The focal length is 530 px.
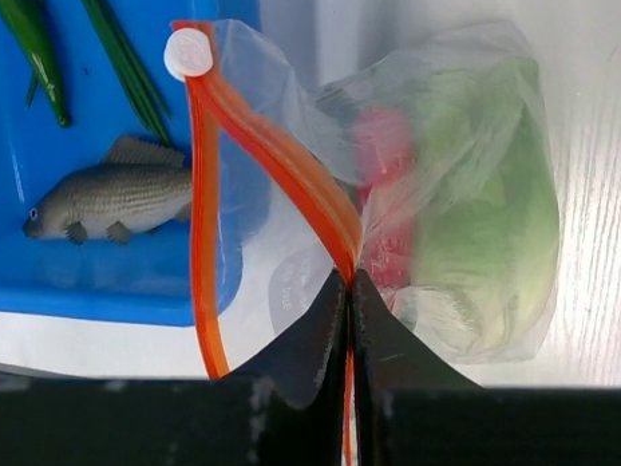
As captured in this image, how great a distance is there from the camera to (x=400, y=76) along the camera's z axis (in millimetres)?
357

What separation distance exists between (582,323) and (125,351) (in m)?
0.41

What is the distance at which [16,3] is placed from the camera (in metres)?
0.42

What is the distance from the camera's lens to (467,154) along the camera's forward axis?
1.148ft

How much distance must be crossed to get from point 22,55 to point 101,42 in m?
0.08

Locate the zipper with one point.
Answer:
[204,221]

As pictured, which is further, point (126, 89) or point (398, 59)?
point (126, 89)

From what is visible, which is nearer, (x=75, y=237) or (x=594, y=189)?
(x=594, y=189)

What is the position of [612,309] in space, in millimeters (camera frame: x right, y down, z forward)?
(215, 54, 354)

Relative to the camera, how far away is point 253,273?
444mm

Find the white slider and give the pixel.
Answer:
[186,55]

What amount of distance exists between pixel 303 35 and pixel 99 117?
19.4 cm

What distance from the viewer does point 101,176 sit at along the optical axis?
0.43 m

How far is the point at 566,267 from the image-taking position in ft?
1.18

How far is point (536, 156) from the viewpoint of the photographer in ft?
1.12

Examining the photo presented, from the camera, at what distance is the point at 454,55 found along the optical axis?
0.35 m

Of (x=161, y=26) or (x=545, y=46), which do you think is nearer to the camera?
(x=545, y=46)

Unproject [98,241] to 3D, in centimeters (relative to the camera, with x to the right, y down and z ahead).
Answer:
(-17.5, 0.5, 43.8)

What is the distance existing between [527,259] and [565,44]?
145 mm
